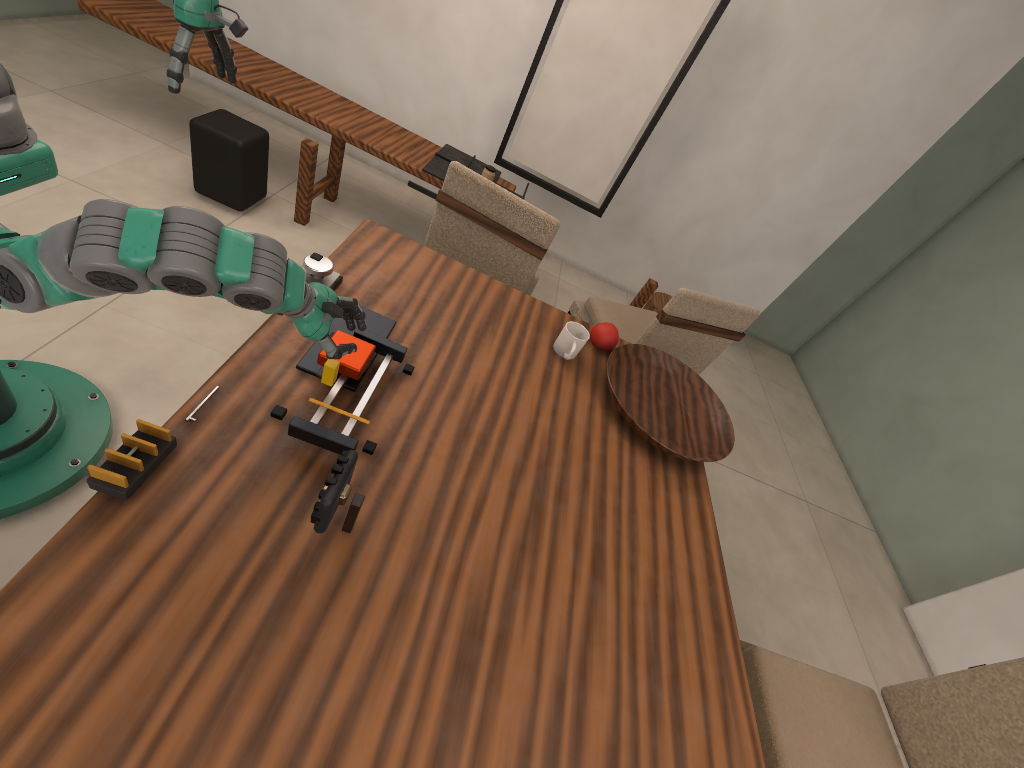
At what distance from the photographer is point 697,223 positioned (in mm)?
3209

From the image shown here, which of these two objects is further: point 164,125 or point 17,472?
point 164,125

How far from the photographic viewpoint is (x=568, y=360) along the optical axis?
4.470 ft

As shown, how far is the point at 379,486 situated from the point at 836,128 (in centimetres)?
336.2

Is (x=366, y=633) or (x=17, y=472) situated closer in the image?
(x=366, y=633)

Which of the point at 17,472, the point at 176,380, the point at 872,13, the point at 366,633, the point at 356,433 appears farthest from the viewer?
the point at 872,13

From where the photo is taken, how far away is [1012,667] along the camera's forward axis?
1080 millimetres

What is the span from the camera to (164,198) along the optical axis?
2230 millimetres

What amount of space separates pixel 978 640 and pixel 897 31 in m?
3.086

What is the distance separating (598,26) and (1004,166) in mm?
2882

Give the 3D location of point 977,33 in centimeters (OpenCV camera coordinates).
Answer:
(242.5, -182.6, 235.9)

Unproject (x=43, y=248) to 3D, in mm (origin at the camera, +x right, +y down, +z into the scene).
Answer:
(-543, -157, 525)

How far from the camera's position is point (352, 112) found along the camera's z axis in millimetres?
2565

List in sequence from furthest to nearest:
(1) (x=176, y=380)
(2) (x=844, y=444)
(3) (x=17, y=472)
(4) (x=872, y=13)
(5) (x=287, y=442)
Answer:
(2) (x=844, y=444) → (4) (x=872, y=13) → (1) (x=176, y=380) → (3) (x=17, y=472) → (5) (x=287, y=442)

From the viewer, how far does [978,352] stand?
272.0 centimetres

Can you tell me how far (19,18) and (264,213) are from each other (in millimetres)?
2067

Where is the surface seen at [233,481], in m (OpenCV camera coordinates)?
(-0.463, 0.162, 0.754)

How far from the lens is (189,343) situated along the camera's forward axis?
5.804ft

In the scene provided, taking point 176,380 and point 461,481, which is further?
point 176,380

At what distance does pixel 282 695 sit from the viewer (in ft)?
1.979

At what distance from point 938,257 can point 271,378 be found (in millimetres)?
4280

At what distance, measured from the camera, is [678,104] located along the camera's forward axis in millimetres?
2760

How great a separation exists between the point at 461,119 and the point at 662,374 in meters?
2.432
